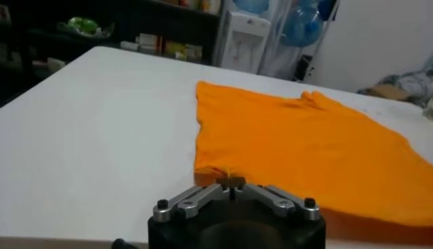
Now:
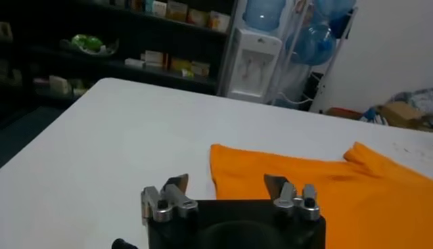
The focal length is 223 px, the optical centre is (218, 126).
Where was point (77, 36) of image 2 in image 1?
[73, 19]
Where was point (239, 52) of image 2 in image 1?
[230, 34]
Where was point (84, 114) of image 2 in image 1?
[80, 71]
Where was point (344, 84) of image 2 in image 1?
[333, 67]
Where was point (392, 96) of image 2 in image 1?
[380, 79]
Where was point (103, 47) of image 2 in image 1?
[99, 29]
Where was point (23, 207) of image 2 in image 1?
[35, 123]
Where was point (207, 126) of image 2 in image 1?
[186, 84]
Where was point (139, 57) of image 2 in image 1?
[134, 40]
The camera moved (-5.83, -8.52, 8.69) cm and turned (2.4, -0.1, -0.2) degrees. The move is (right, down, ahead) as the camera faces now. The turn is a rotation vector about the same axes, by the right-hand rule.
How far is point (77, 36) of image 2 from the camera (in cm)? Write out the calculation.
Match in image 1: (73, 19)
Lens distortion: small
Without the rotation = (73, 19) rotated by (-2.4, 0.1, 0.2) degrees = (77, 30)
Disparity in y = 30 - 36 = -6 px, too small to triangulate
Estimated depth ≈ 154.0 cm
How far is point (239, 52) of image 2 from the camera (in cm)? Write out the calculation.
Match in image 1: (230, 34)
Lens distortion: small
Without the rotation = (230, 34) rotated by (-2.4, 0.1, 0.2) degrees = (230, 45)
Disparity in x = 230 - 239 = -9 px, too small to triangulate
Estimated depth ≈ 152.2 cm
